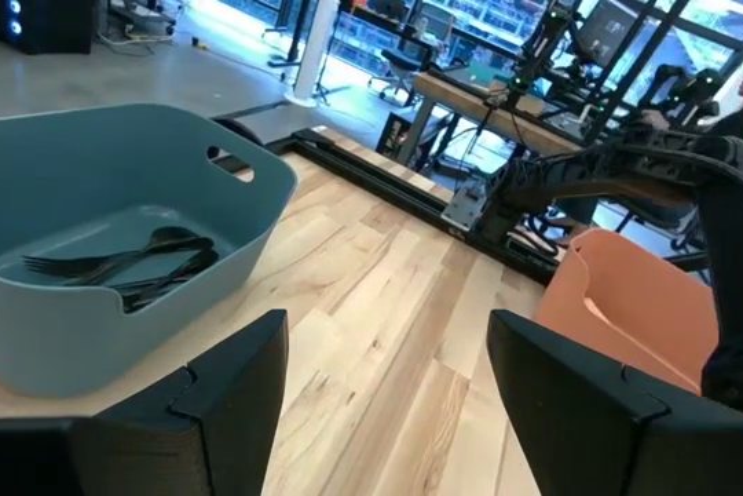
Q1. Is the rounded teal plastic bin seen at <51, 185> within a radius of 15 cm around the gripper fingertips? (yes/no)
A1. No

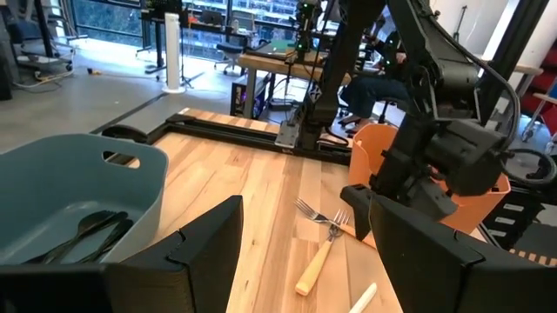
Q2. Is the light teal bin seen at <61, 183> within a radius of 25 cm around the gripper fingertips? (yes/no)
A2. No

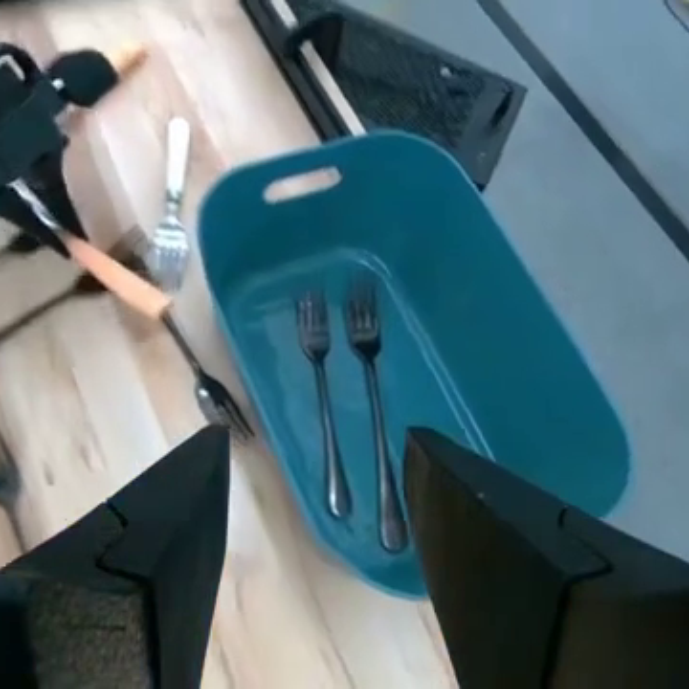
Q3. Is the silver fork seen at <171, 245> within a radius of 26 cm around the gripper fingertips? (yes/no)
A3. No

